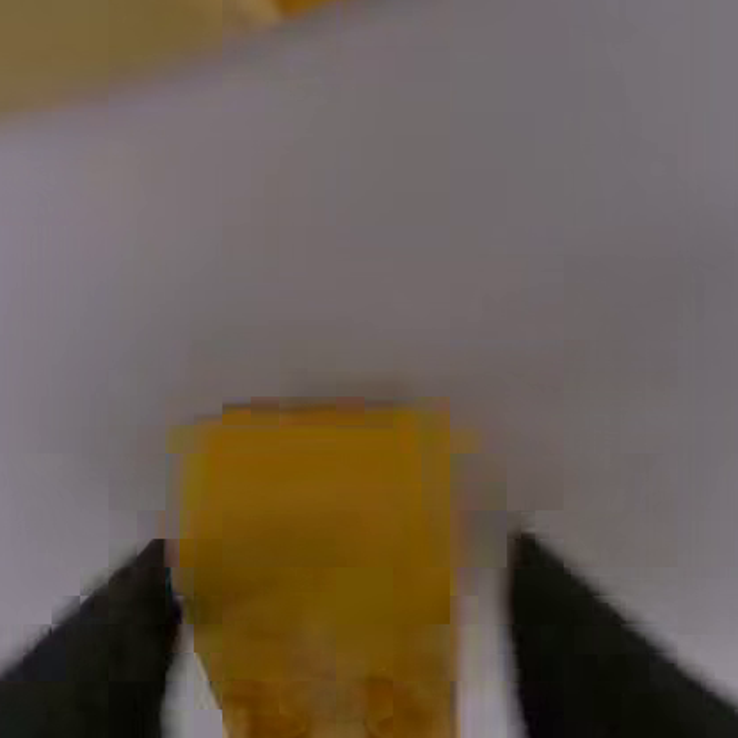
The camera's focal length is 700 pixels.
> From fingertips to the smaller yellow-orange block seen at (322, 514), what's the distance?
~25 mm
